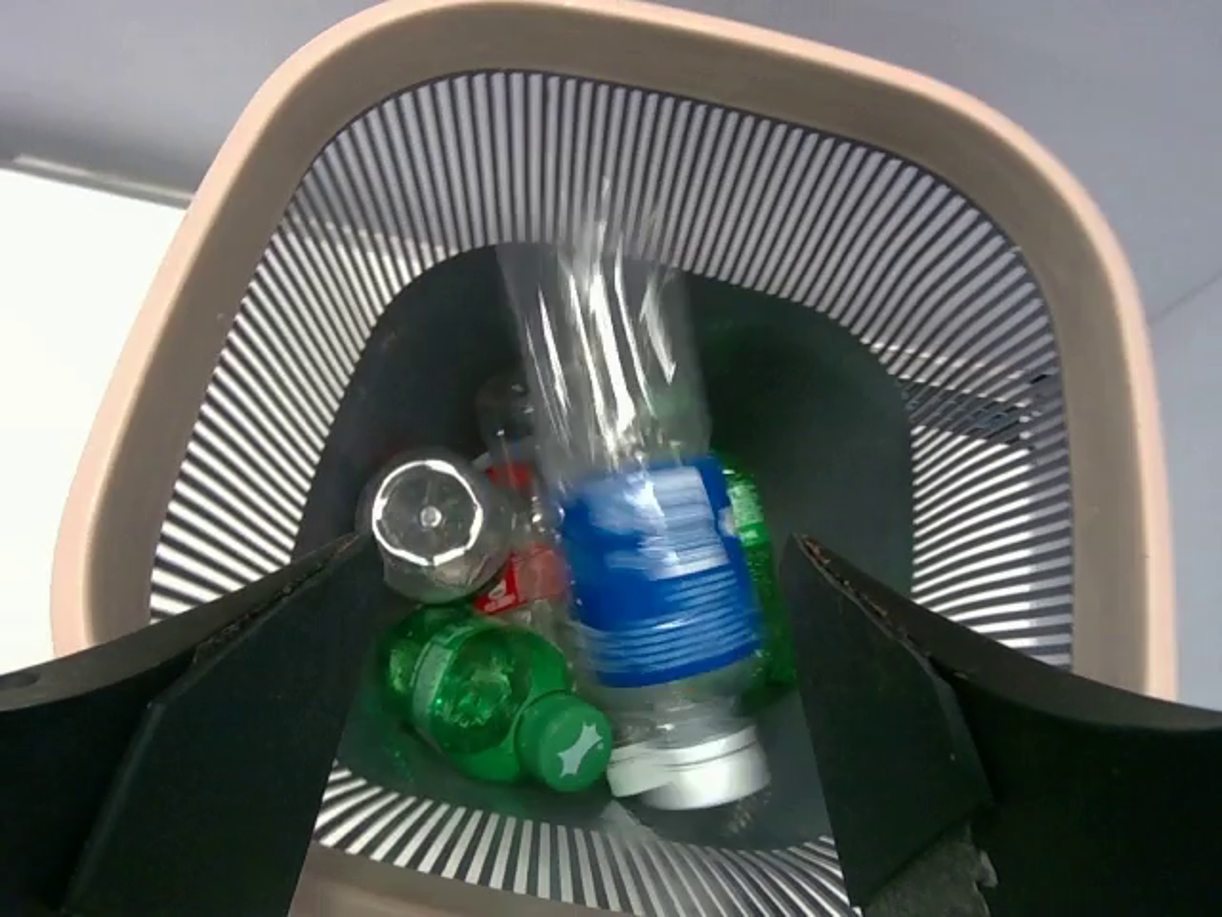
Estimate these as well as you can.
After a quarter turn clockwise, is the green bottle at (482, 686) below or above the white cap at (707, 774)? above
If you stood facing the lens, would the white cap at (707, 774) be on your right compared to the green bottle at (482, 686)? no
